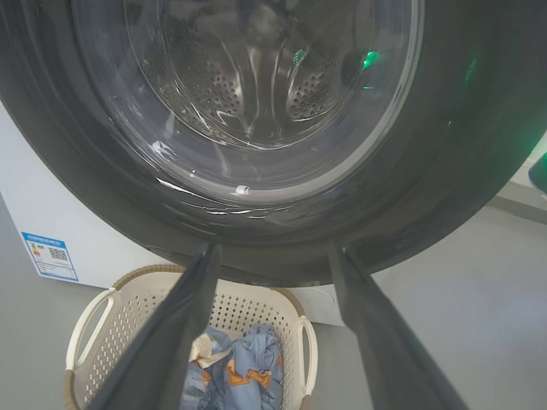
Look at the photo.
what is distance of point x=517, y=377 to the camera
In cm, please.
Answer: The depth is 59 cm.
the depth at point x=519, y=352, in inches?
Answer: About 25 in.
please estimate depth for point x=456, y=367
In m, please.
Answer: I'd estimate 0.57 m.
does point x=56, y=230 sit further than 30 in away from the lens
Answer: No.
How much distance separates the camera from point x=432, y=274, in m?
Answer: I'd estimate 0.77 m.
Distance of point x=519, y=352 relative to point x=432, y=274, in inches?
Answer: That's roughly 10 in.
